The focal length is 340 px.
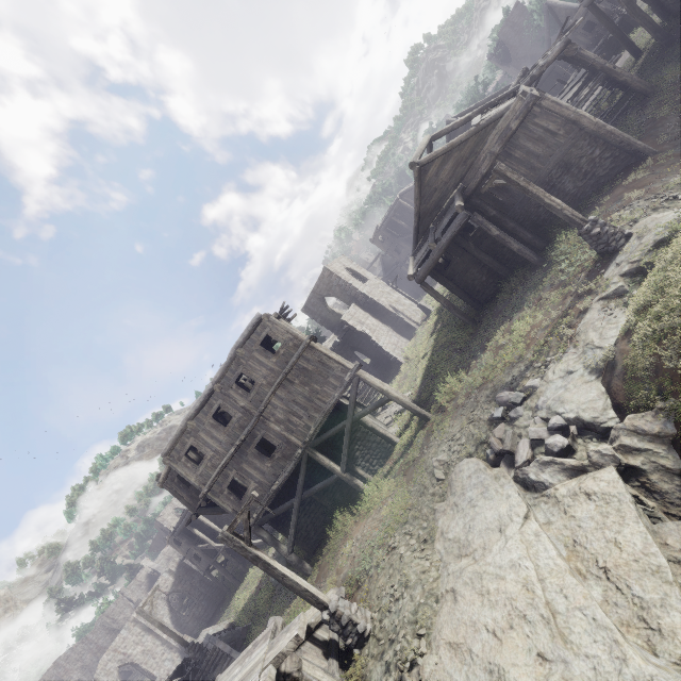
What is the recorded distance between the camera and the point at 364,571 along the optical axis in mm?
11688

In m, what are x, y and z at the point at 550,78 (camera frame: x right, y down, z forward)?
(20.81, -25.97, 33.72)

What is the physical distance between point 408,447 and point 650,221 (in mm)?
12828

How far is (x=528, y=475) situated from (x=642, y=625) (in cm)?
387

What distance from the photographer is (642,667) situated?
415 cm

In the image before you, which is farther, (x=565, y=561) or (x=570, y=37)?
(x=570, y=37)

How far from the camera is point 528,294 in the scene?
15047 mm

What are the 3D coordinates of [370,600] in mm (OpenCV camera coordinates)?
(901, 7730, 10117)

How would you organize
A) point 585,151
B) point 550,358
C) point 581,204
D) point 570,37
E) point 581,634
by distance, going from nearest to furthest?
point 581,634, point 550,358, point 585,151, point 581,204, point 570,37

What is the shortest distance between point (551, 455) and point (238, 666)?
819 centimetres

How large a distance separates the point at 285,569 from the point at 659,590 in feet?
26.8

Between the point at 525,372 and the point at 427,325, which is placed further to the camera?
the point at 427,325

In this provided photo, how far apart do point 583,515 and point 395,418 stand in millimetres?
15137

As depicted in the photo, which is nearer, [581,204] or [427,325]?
[581,204]

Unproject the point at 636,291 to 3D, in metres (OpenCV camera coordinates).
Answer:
(8.00, -1.34, 9.20)

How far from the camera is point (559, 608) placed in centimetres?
552

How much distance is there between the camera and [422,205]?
1914 centimetres

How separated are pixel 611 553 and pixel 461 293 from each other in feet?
53.4

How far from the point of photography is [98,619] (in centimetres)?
5538

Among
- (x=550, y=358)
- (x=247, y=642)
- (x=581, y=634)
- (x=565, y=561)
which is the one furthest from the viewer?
(x=247, y=642)

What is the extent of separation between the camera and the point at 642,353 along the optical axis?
753 cm

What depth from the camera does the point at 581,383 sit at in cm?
930

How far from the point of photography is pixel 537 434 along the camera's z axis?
9336mm
